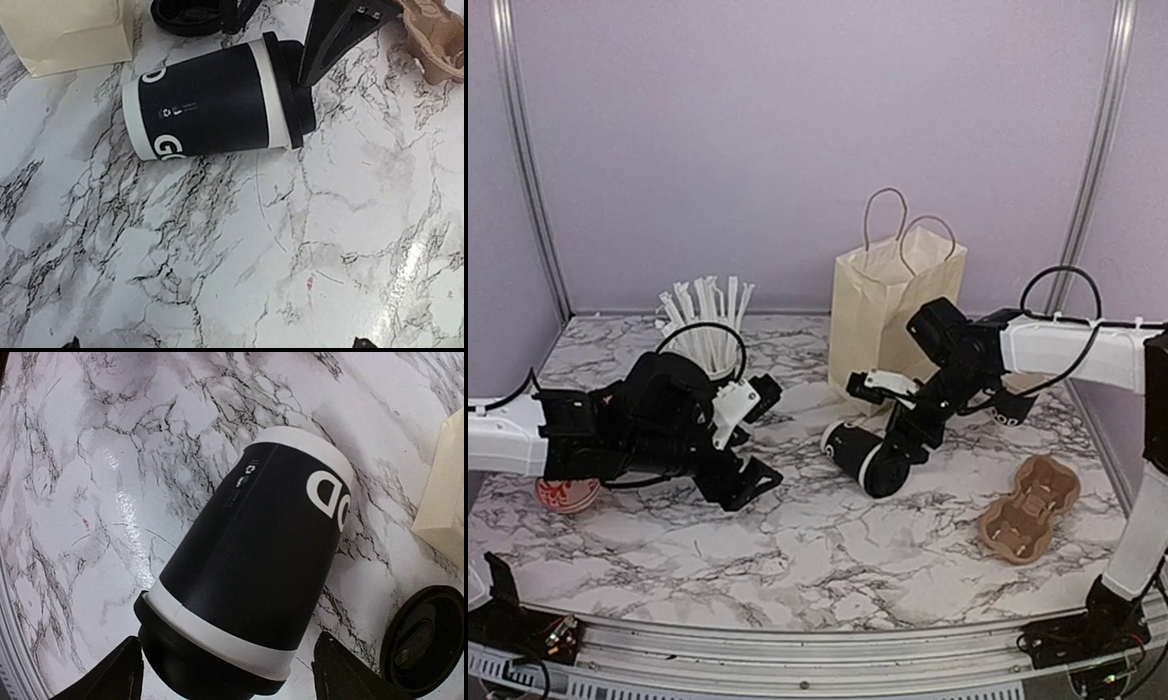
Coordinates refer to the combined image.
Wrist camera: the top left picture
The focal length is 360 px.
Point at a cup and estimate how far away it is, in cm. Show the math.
Location: (213, 112)
Edges: (210, 52), (224, 152)
Span in pixels = sqrt((224 - 210)^2 + (152 - 52)^2) = 101 px
Actual span: about 7.1 cm
Depth = focal length * actual span / span in pixels = 360 * 7.1 / 101 = 25.3 cm
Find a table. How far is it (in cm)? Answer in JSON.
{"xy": [293, 266], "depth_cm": 24.8}
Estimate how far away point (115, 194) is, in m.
0.274
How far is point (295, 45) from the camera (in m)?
0.236
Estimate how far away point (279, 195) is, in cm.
27.2
